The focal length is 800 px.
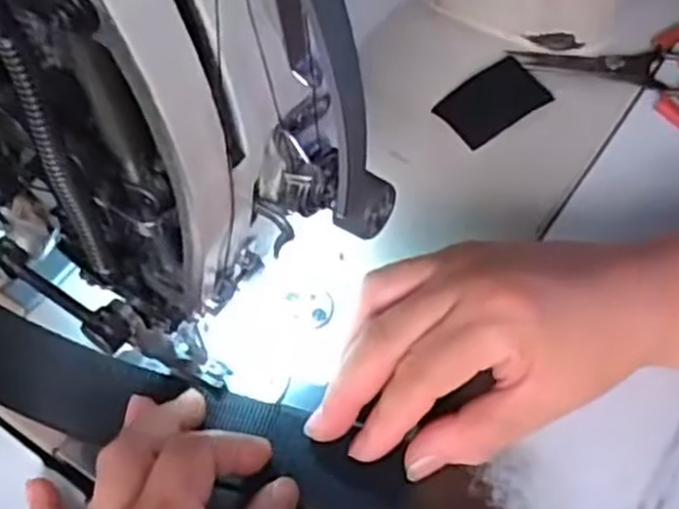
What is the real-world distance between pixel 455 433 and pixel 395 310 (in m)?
0.052

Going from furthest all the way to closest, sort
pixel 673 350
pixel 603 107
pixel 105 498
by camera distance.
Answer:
pixel 603 107
pixel 673 350
pixel 105 498

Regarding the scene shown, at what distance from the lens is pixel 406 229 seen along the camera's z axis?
1.268 ft

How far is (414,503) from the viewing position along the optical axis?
1.009 feet

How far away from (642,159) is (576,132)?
37 millimetres

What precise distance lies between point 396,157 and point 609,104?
122mm

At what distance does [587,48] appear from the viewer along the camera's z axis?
17.77 inches

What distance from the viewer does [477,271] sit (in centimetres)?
29.7

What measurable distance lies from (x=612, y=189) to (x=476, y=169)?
0.225 ft

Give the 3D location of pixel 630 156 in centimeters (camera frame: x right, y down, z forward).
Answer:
(15.0, -5.1, 40.6)

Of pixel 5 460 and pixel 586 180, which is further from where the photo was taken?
pixel 586 180

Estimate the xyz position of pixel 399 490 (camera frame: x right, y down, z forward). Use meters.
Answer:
(0.024, 0.092, 0.310)

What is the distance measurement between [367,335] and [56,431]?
136 mm

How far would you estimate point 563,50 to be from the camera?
45.3 cm

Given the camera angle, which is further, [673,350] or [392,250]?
[392,250]

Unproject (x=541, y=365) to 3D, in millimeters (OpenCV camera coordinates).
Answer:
(75, 41, 294)

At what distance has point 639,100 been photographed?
426 millimetres

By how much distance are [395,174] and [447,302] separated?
0.418ft

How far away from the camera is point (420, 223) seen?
0.389 m

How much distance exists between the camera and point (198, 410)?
0.325m

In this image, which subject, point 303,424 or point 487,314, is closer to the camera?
point 487,314

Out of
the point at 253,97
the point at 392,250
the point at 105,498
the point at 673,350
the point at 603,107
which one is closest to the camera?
the point at 253,97

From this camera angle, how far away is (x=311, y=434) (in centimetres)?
31.8
